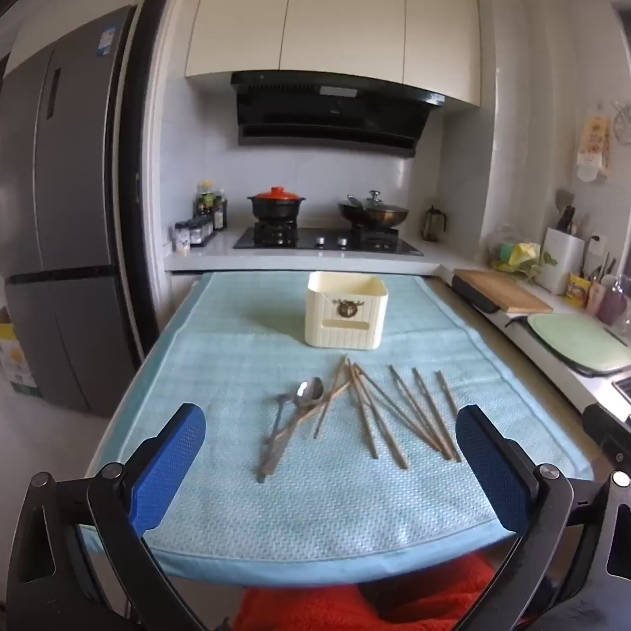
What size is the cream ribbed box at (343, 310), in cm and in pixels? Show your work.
Physical span: about 15.8 cm
Endpoints: (306, 308), (385, 313)
Apparent span = sqrt((385 - 306)^2 + (313 - 308)^2) = 79 px
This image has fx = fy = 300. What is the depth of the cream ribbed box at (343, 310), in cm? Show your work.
Depth = focal length * physical span / apparent span = 300 * 15.8 / 79 = 60.0 cm
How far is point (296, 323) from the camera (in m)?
0.715
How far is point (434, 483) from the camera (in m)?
0.345
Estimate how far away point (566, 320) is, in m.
0.682
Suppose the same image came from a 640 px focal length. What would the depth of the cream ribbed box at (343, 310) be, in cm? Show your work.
Depth = focal length * physical span / apparent span = 640 * 15.8 / 79 = 128.0 cm
